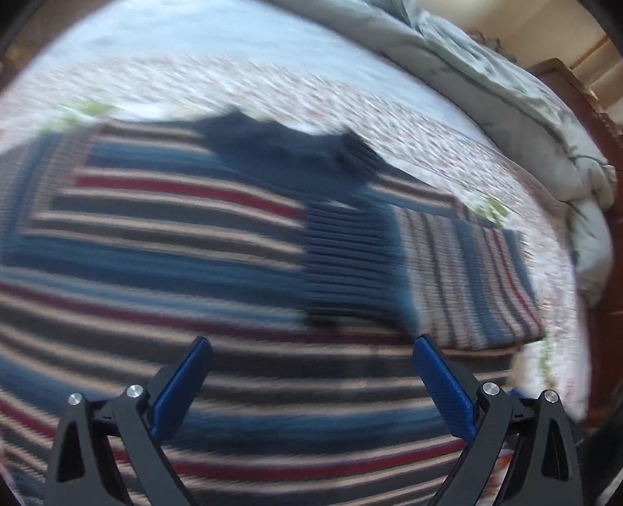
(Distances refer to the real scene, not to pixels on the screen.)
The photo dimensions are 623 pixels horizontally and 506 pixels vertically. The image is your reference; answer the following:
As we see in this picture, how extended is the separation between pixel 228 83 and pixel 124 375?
0.337 meters

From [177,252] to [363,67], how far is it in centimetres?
50.9

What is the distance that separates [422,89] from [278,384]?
64.9 centimetres

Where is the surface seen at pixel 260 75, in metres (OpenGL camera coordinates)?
(-0.074, 0.259, -0.290)

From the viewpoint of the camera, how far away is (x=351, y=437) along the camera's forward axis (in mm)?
140

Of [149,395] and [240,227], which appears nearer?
[149,395]

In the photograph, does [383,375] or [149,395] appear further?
[383,375]

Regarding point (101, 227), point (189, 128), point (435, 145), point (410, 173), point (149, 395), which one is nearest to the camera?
point (149, 395)

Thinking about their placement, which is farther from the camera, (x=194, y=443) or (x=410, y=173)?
(x=410, y=173)

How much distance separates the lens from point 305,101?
286 mm

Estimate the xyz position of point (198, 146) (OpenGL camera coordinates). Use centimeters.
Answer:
(-10.5, 10.0, -20.0)

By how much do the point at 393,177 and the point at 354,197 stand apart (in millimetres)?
71

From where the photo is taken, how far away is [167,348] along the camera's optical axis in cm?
12.7

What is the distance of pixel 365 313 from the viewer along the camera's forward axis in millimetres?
179

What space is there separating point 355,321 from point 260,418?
0.318 ft

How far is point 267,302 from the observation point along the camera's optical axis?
0.166 meters

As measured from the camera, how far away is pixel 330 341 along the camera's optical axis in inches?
6.49

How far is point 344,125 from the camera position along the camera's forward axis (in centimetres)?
28.7

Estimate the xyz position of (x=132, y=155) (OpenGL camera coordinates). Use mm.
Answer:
(-167, 94, -176)

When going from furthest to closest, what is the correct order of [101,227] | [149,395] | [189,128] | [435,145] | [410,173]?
[435,145] > [410,173] > [189,128] > [101,227] > [149,395]

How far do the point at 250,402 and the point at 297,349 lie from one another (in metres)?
0.048

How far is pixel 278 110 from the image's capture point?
0.261m

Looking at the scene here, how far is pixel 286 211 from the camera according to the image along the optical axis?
19.8 centimetres
